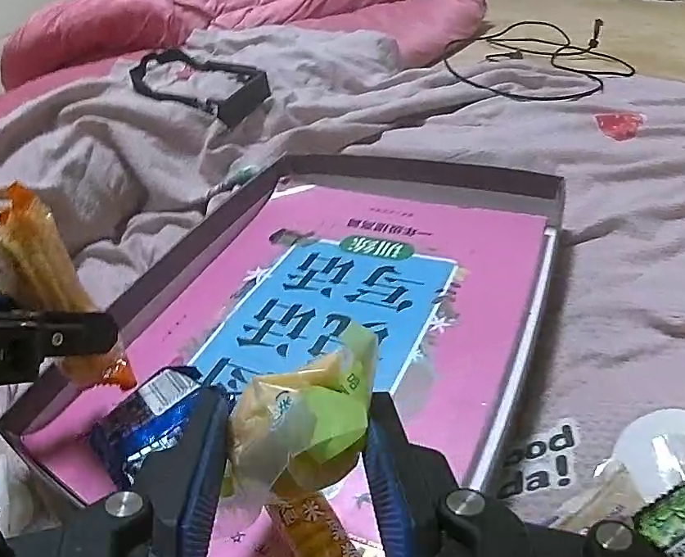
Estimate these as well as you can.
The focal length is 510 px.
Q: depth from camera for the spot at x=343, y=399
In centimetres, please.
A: The depth is 11.6 cm.
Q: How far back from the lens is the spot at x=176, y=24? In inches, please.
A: The camera is 29.8 in from the spot at x=176, y=24.
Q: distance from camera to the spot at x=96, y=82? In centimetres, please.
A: Roughly 45.1 cm.
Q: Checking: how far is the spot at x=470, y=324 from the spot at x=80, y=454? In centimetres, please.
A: Approximately 21.1 cm.
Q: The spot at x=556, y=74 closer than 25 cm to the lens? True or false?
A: false
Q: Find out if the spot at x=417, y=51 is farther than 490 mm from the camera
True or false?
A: true
